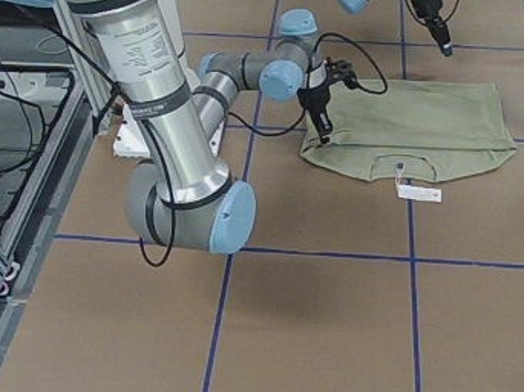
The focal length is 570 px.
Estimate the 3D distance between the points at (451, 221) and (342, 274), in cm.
29.6
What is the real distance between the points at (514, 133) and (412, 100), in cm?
27.8
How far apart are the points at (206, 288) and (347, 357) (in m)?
0.331
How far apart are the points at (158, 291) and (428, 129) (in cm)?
79.2
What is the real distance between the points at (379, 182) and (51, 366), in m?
0.824
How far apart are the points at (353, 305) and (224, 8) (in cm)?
116.4
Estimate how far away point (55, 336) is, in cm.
112.3
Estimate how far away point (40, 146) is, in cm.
243.7
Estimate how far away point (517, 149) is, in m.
1.434
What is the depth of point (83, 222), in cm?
129.0
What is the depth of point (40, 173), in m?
2.370
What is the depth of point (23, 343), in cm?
111.5
